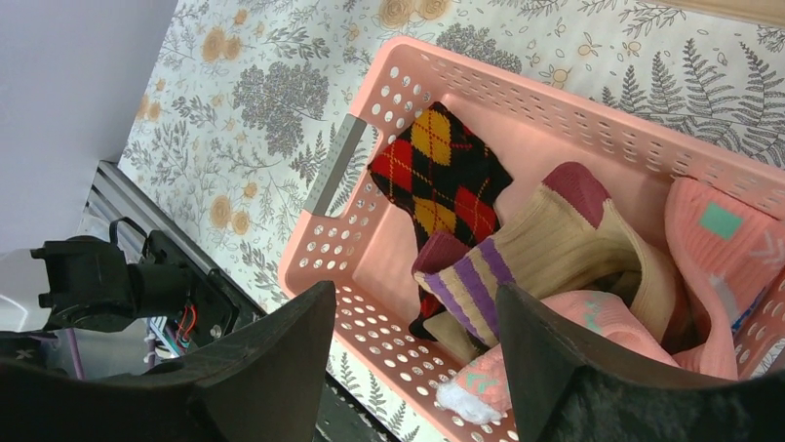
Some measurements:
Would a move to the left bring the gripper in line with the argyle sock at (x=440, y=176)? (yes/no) no
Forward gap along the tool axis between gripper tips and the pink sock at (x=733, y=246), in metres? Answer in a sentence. The gripper's remaining advance to be level with the pink sock at (x=733, y=246) is 0.068 m.
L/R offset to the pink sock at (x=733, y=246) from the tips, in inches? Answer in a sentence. The arm's lateral step to align the jaws with the pink sock at (x=733, y=246) is 7.1 in right.
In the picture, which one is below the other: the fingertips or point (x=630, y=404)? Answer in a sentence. Point (x=630, y=404) appears below the fingertips in the picture.
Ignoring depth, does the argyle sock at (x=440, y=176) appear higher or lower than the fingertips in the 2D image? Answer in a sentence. The argyle sock at (x=440, y=176) is higher in the 2D image.
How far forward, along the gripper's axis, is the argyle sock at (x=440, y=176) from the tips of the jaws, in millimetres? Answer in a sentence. The axial distance from the jaws to the argyle sock at (x=440, y=176) is 165 mm.
